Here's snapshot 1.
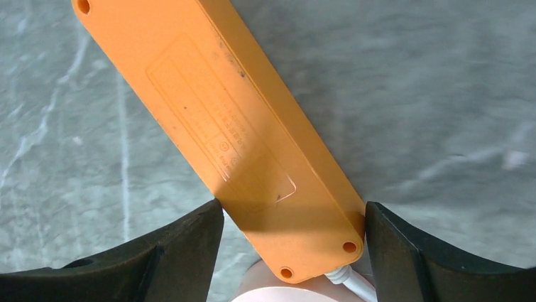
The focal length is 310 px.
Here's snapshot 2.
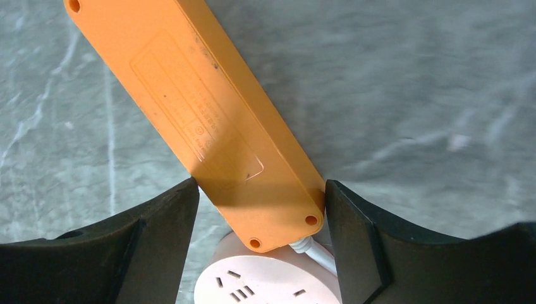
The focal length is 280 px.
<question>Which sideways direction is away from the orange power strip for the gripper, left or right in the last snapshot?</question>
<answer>right</answer>
